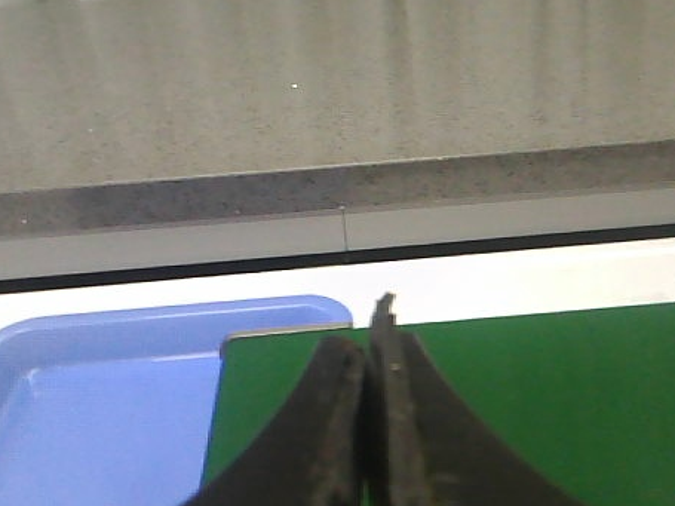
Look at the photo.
<question>the depth at the surface at (x=64, y=401) (inches)? Leave out the unit.</question>
<answer>20.1</answer>
<question>the depth at the surface at (x=383, y=466) (inches)? Leave out the unit.</question>
<answer>3.7</answer>
<question>the depth at the surface at (x=407, y=192) (inches)? Leave out the unit.</question>
<answer>23.1</answer>
<question>the depth at the surface at (x=448, y=77) (inches)? Leave out the unit.</question>
<answer>28.7</answer>
